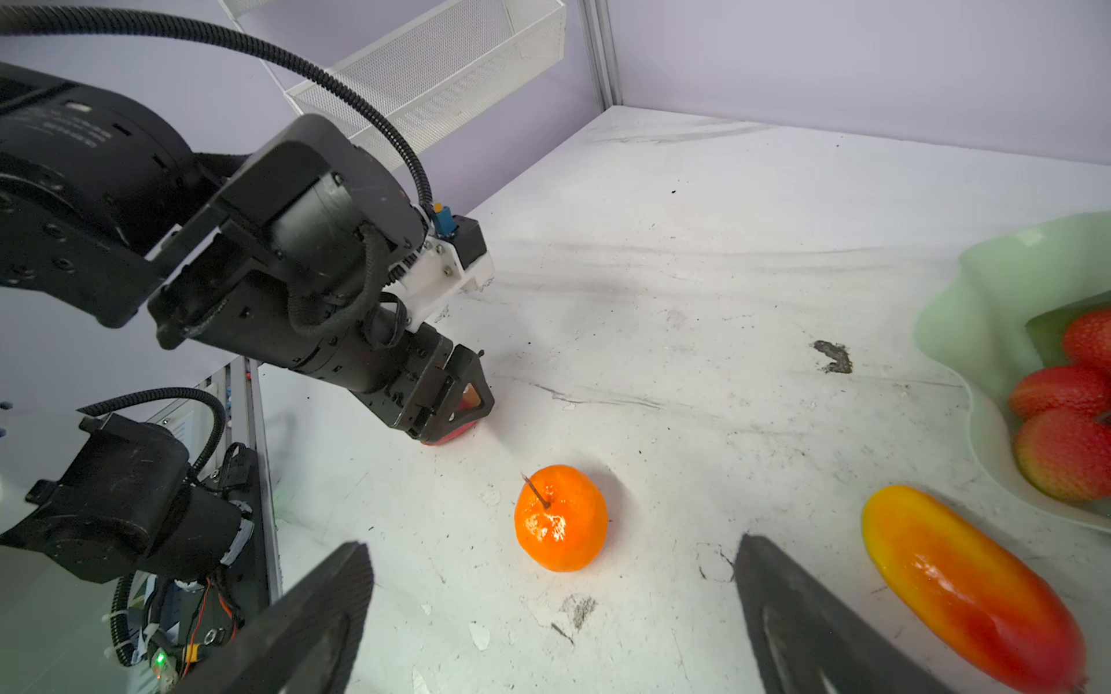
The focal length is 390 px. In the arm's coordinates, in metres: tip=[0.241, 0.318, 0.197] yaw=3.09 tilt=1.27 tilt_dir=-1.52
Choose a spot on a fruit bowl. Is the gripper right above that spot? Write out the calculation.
Fruit bowl: at (985, 331)
Spot straight below the gripper: (649, 665)
Error right in the picture ~ 0.229 m
Error up in the picture ~ 0.133 m
Picture right, in the arm's axes = (cos(yaw), sin(yaw)) = (cos(3.09), sin(3.09)) = (-0.999, 0.052)
Picture up, in the arm's axes = (-sin(yaw), cos(yaw)) = (-0.052, -0.999)
Move = error right * picture right + error up * picture up = 0.229 * (-0.999, 0.052) + 0.133 * (-0.052, -0.999) = (-0.236, -0.121) m
Goal = tip + move = (0.241, 0.318) + (-0.236, -0.121) = (0.005, 0.197) m
Length of the move = sqrt((-0.236)**2 + (-0.121)**2) = 0.265 m
Lined up (within 0.02 m)? 0.265 >= 0.02, so no
